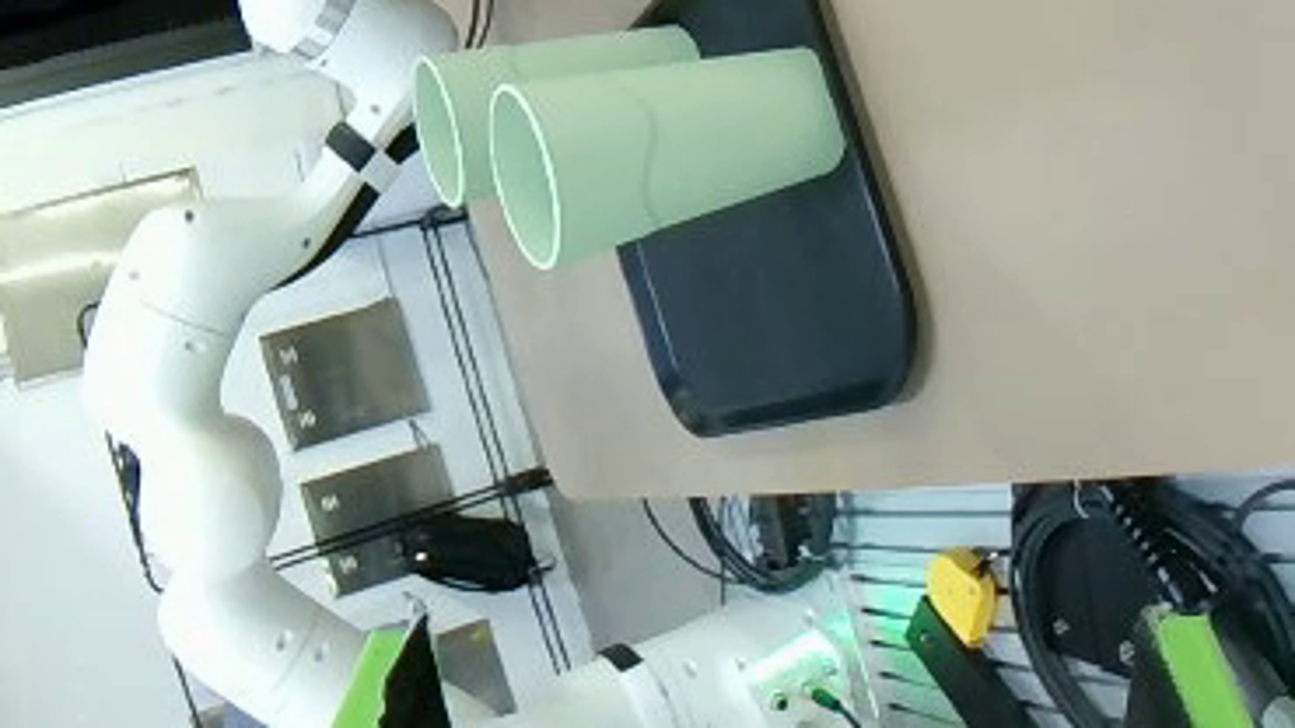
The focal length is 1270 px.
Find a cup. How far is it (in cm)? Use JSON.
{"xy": [603, 159], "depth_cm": 54.6}
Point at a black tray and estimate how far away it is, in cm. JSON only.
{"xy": [775, 299], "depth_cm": 73.2}
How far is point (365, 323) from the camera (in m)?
4.344
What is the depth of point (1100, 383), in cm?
50.4
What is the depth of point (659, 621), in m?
3.793
